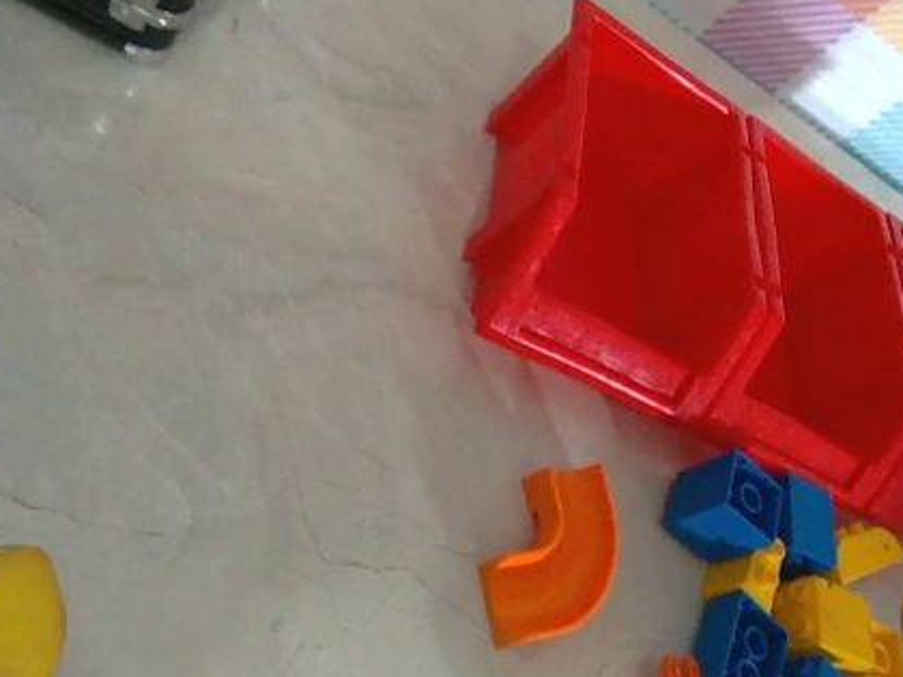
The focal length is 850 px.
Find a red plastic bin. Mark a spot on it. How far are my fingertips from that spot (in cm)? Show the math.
Where the fingertips would meet: at (480, 591), depth ≈ 9.3 cm
Red plastic bin: at (622, 252), depth ≈ 47.0 cm
Forward = object depth - fingertip depth = 47.0 - 9.3 = 37.7 cm
Right of the fingertips ≈ 8.2 cm
Down from the fingertips ≈ -4.6 cm
Total distance = √(forward² + right² + down²) = √(37.7² + 8.2² + (-4.6)²) = 38.9 cm
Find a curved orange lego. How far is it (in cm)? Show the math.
Position in the image: (545, 589)
Opposite edges: (533, 474), (565, 632)
Size in the image = √((565 - 533)² + (632 - 474)²) = 161 px
Real size ≈ 6.3 cm
Distance from the camera = focal length × real size / size in the image = 850 × 6.3 / 161 = 33.3 cm
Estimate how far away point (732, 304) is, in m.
0.393
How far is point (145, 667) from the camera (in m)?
0.250
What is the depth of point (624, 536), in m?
0.380
